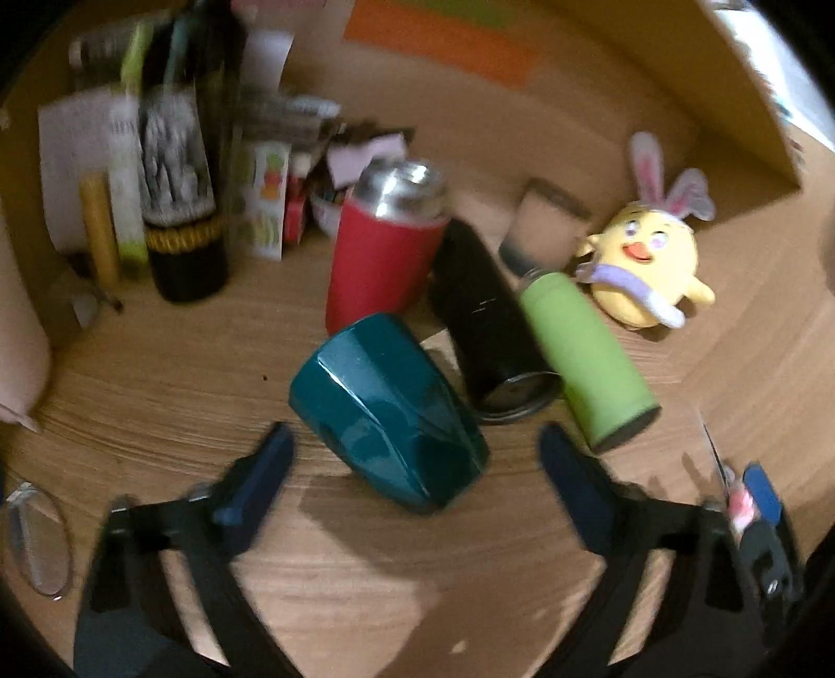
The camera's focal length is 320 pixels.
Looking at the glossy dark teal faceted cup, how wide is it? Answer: 6.1 cm
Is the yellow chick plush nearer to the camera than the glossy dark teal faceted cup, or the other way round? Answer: The glossy dark teal faceted cup
